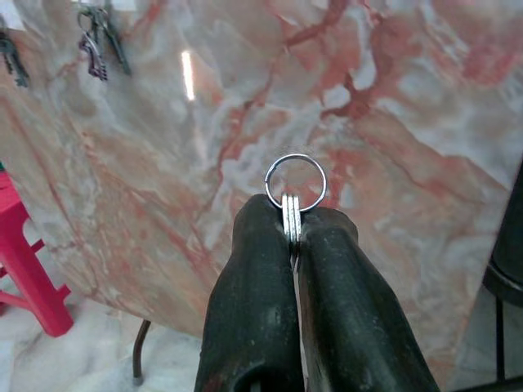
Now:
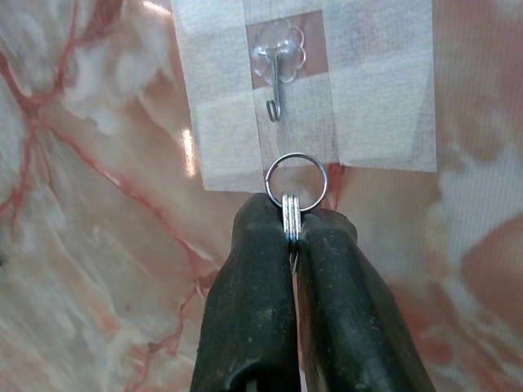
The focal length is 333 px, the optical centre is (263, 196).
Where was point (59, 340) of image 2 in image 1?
[192, 123]
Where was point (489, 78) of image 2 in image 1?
out of view
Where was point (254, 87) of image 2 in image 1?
out of view
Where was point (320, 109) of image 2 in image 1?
out of view
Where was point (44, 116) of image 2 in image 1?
out of view
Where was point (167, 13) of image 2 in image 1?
out of view
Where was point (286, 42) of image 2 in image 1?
out of view
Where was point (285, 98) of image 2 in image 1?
out of view
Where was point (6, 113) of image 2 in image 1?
out of view
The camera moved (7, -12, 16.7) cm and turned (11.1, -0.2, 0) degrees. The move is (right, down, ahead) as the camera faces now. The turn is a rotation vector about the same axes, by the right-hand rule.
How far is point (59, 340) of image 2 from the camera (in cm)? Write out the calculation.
In image 1: (192, 123)
Lens distortion: small
With the camera's turn undone = (192, 123) rotated by (-11.1, 0.2, 0) degrees = (195, 189)
Disparity in y = 189 − 340 = -151 px
Pixels from centre = 189 − 196 = -7 px
Depth = (focal length × move down − pixels from centre × move ahead) / disparity = (333 × (-12) − (-7) × 16.7) / (-151) = (-3996 − (-116.9)) / (-151) = -3879.1 / (-151) = 25.7 cm
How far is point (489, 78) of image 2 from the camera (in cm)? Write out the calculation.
In image 1: out of view, so can't triangulate
Estimated depth ≈ 9.3 cm
